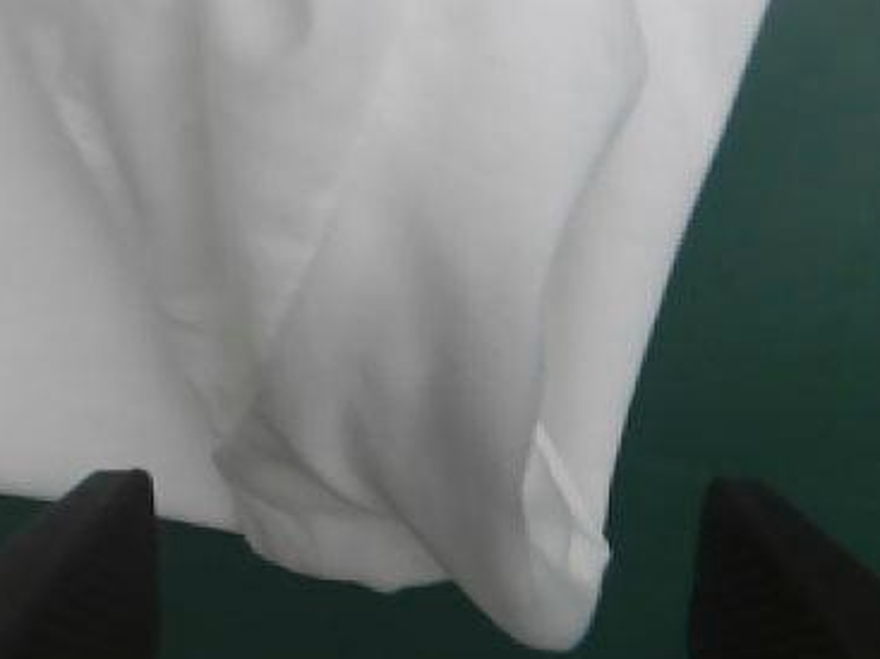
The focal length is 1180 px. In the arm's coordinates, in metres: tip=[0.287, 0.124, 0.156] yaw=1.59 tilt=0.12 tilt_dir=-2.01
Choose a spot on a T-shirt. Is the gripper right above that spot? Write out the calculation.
T-shirt: at (370, 209)
Spot straight below the gripper: (450, 418)
Gap right in the picture ≈ -0.011 m
Gap up in the picture ≈ 0.028 m
Picture right, in the arm's axes = (cos(yaw), sin(yaw)) = (cos(1.59), sin(1.59)) = (-0.019, 1.000)
Picture up, in the arm's axes = (-sin(yaw), cos(yaw)) = (-1.000, -0.019)
Move = gap right * picture right + gap up * picture up = -0.011 * (-0.019, 1.000) + 0.028 * (-1.000, -0.019) = (-0.028, -0.012) m
Target = tip + move = (0.287, 0.124) + (-0.028, -0.012) = (0.259, 0.112) m
Distance to move = sqrt((-0.028)^2 + (-0.012)^2) = 0.030 m
Lined up (within 0.02 m)? 0.030 >= 0.02, so no
